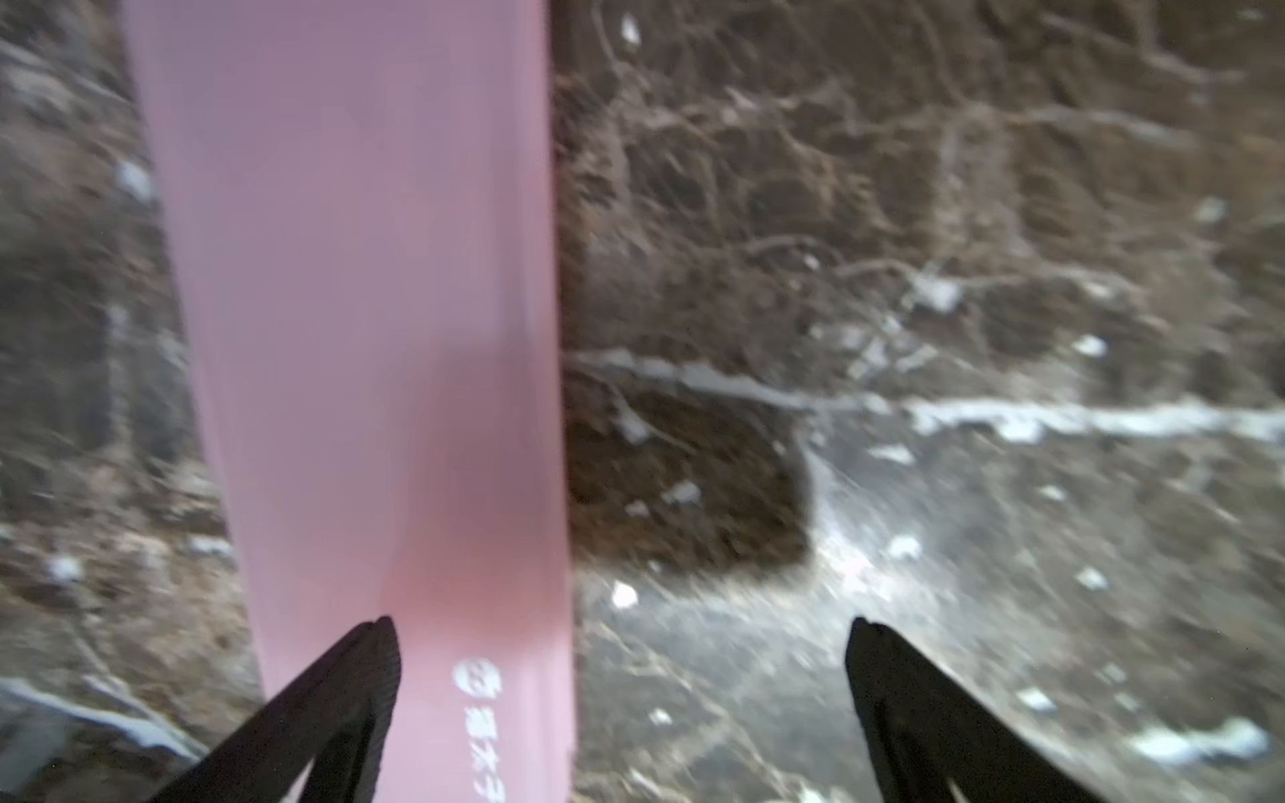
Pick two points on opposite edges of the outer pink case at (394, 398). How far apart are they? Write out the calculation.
Actual size ≈ 9.1 cm
Edge pixels: (198, 407), (558, 392)
Apparent size = √((558 - 198)² + (407 - 392)²) = 360 px
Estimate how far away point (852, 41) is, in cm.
8.7
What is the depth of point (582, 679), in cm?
12.2
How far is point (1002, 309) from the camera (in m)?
0.095
